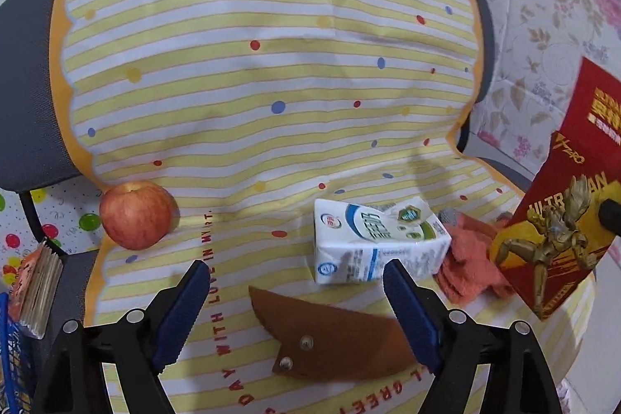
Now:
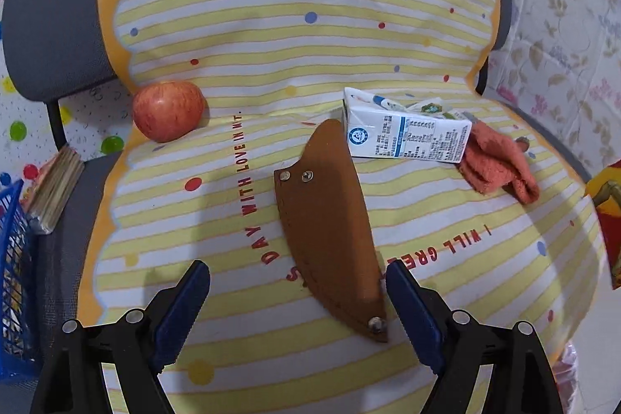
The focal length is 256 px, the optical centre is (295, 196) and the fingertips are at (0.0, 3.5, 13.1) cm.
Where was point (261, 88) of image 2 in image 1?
[229, 188]
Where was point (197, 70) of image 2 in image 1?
[161, 170]
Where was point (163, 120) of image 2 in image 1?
[132, 235]
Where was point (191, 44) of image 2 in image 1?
[152, 146]
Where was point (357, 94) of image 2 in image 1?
[328, 211]
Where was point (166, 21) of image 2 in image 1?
[122, 121]
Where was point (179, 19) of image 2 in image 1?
[135, 119]
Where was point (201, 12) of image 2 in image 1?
[157, 111]
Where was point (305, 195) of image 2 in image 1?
[276, 334]
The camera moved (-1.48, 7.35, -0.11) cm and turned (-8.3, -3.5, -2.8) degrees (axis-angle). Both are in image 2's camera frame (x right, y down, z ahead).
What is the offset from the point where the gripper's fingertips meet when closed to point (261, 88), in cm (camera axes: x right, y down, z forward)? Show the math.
Match in image 1: (229, 188)
Lens distortion: too large to triangulate
Estimated depth: about 27.9 cm
Right of the camera: about -4.1 cm
Down from the camera: about -12.8 cm
From the fingertips = (right, down, depth) - fingertips = (-4.1, -12.8, 27.9) - (0.0, 3.5, 13.1) = (-4.1, -16.3, 14.8) cm
Between the fingers? no
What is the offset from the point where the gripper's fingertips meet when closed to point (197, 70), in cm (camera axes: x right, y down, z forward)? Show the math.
Match in image 1: (161, 170)
Lens distortion: too large to triangulate
Estimated depth: about 24.7 cm
Right of the camera: about -11.1 cm
Down from the camera: about -14.3 cm
From the fingertips = (right, down, depth) - fingertips = (-11.1, -14.3, 24.7) - (0.0, 3.5, 13.1) = (-11.1, -17.8, 11.6) cm
Between the fingers? no
